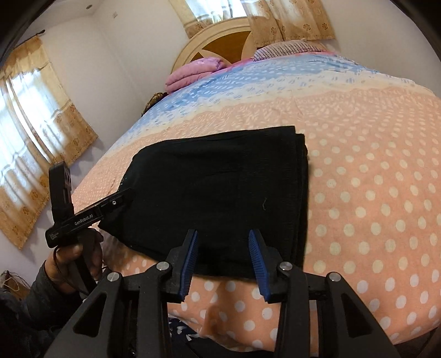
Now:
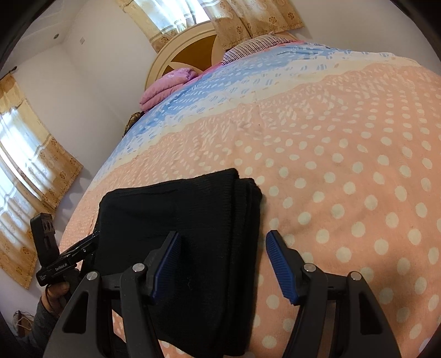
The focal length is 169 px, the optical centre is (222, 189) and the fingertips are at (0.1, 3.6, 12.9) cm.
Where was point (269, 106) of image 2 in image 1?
[305, 103]
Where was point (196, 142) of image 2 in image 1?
[239, 119]
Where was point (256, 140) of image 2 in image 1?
[299, 121]
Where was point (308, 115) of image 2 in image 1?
[338, 112]
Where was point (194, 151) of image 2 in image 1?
[239, 124]
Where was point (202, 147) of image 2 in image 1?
[246, 122]
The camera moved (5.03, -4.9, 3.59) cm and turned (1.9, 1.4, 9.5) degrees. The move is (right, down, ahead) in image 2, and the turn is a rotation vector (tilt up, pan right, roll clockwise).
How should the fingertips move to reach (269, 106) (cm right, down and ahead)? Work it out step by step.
In image 1: (305, 103)
Lens distortion: too large to triangulate
Estimated depth ≈ 24.0 cm
Right of the camera ≈ 7.5 cm
Down from the camera ≈ -13.3 cm
Offset = (right, down, depth) - fingertips = (7.5, -13.3, 24.0) - (0.1, 3.6, 12.9) = (7.4, -16.9, 11.1) cm
Between the fingers? no
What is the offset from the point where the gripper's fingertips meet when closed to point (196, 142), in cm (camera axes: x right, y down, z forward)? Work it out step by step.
In image 1: (239, 119)
Lens distortion: too large to triangulate
Estimated depth ≈ 27.8 cm
Right of the camera ≈ -4.4 cm
Down from the camera ≈ -8.0 cm
Offset = (right, down, depth) - fingertips = (-4.4, -8.0, 27.8) - (0.1, 3.6, 12.9) = (-4.5, -11.6, 14.9) cm
Between the fingers? no
